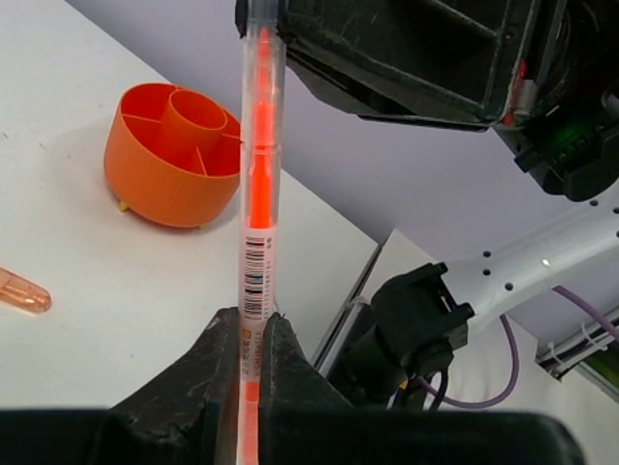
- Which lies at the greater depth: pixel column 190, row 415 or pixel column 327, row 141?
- pixel column 327, row 141
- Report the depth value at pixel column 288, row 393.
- 8.6 cm
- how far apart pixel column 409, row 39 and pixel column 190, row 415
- 10.4 cm
